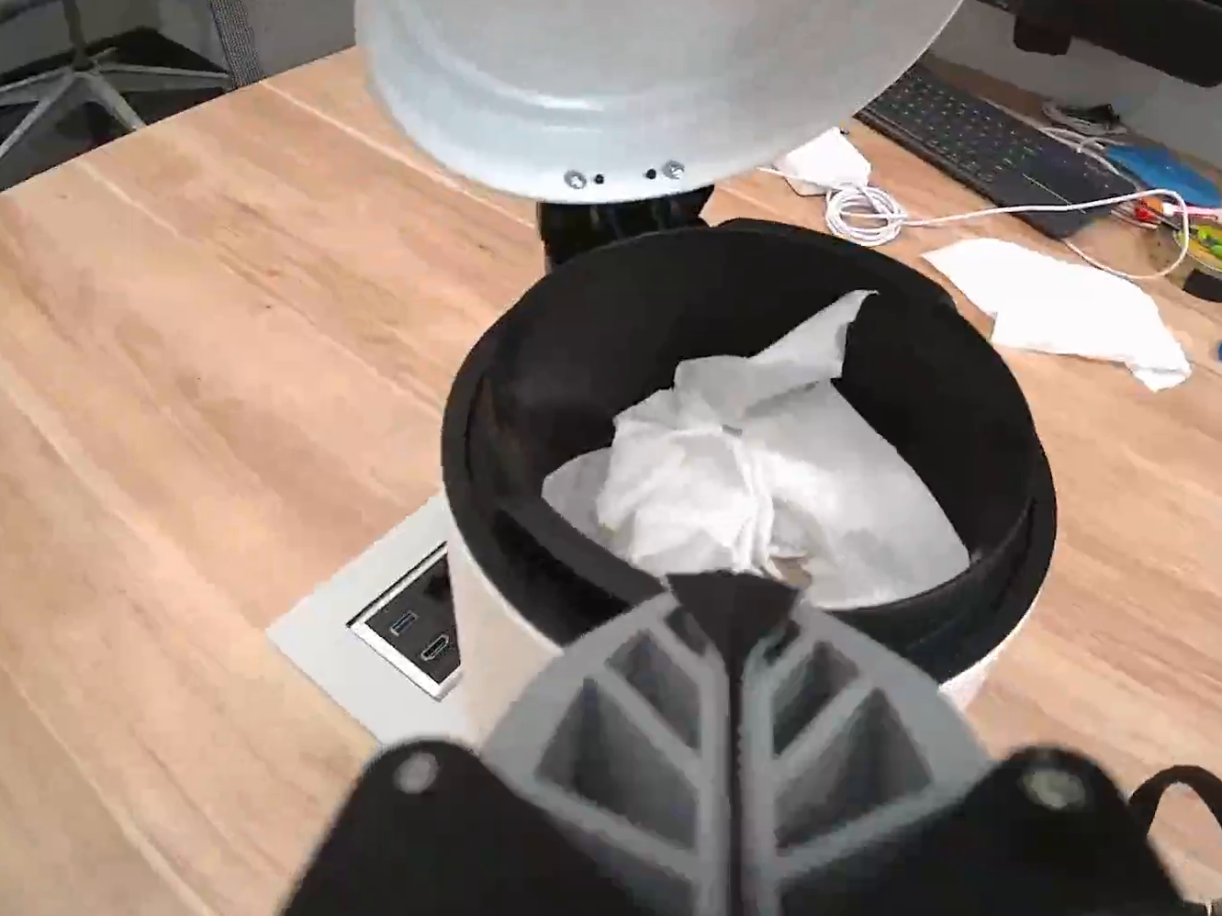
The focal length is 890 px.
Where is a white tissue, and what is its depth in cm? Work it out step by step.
Position in the image: (1049, 303)
Edge pixels: (947, 277), (1180, 346)
Apparent span = √((1180 − 947)² + (346 − 277)²) = 243 px
Actual span ≈ 18.7 cm
Depth = focal length × actual span / apparent span = 890 × 18.7 / 243 = 68.5 cm
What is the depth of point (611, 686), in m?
0.096
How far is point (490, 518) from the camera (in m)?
0.201
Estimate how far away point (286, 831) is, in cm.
35.1
